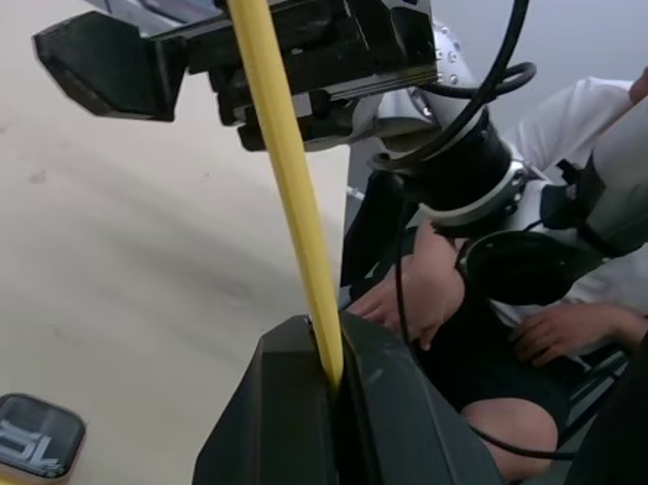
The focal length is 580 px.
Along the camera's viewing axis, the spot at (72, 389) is 22 cm out.
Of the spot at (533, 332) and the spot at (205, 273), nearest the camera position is the spot at (205, 273).
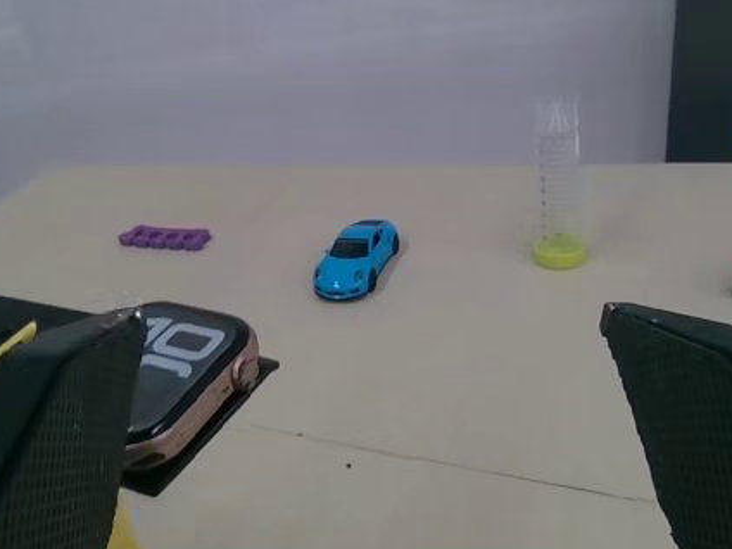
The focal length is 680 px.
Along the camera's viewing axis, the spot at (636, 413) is 10 cm out.
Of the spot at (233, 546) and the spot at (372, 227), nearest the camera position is the spot at (233, 546).
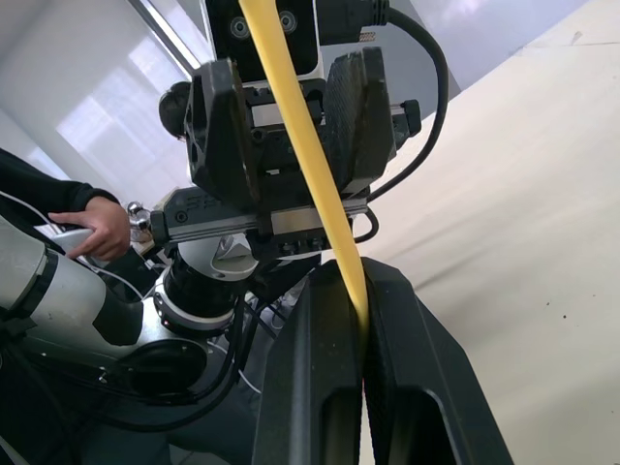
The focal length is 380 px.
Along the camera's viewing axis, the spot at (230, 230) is 15 cm out.
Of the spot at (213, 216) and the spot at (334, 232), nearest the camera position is the spot at (334, 232).
